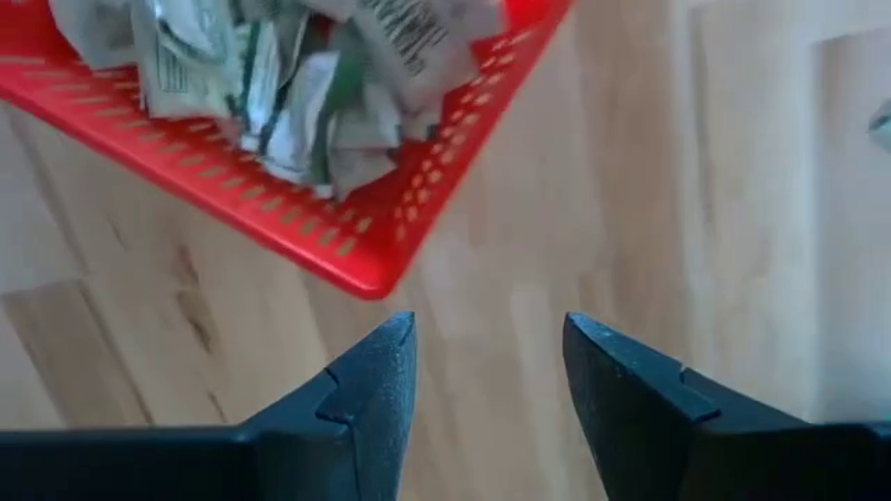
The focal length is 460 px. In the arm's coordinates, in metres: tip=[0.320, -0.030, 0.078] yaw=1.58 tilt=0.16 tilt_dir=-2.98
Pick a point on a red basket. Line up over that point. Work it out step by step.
Red basket: at (351, 241)
Where the gripper would land: (482, 252)
Gap right in the image ~ -0.048 m
Gap up in the image ~ 0.011 m
Image right, in the arm's axes = (cos(yaw), sin(yaw)) = (cos(1.58), sin(1.58)) = (-0.009, 1.000)
Image up, in the arm's axes = (-sin(yaw), cos(yaw)) = (-1.000, -0.009)
Move = gap right * image right + gap up * image up = -0.048 * (-0.009, 1.000) + 0.011 * (-1.000, -0.009) = (-0.011, -0.048) m
New position = tip + move = (0.320, -0.030) + (-0.011, -0.048) = (0.309, -0.078) m
Distance to move = sqrt((-0.011)**2 + (-0.048)**2) = 0.049 m
Lined up before moving (within 0.02 m)? 0.049 >= 0.02, so no
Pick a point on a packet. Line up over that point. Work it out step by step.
Packet: at (81, 29)
Where the gripper would land: (482, 252)
Gap right in the image ~ -0.140 m
Gap up in the image ~ 0.082 m
Image right, in the arm's axes = (cos(yaw), sin(yaw)) = (cos(1.58), sin(1.58)) = (-0.009, 1.000)
Image up, in the arm's axes = (-sin(yaw), cos(yaw)) = (-1.000, -0.009)
Move = gap right * image right + gap up * image up = -0.140 * (-0.009, 1.000) + 0.082 * (-1.000, -0.009) = (-0.081, -0.141) m
New position = tip + move = (0.320, -0.030) + (-0.081, -0.141) = (0.239, -0.171) m
Distance to move = sqrt((-0.081)**2 + (-0.141)**2) = 0.163 m
Lined up before moving (within 0.02 m)? 0.163 >= 0.02, so no
